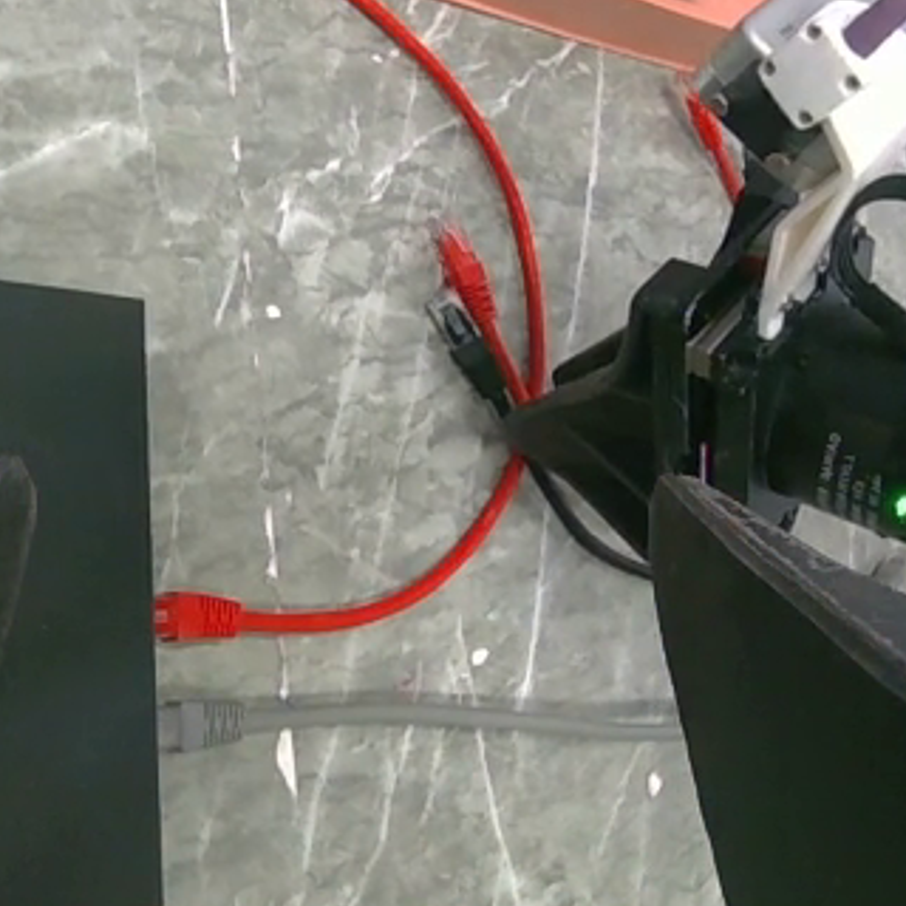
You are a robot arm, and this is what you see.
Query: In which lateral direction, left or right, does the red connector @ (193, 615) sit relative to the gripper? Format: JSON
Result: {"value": "left"}
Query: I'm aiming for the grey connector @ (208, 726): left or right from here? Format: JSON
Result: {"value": "left"}
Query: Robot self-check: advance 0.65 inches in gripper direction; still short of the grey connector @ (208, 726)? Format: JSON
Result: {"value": true}
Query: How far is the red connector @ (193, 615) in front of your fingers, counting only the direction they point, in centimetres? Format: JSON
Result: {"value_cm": 5.9}
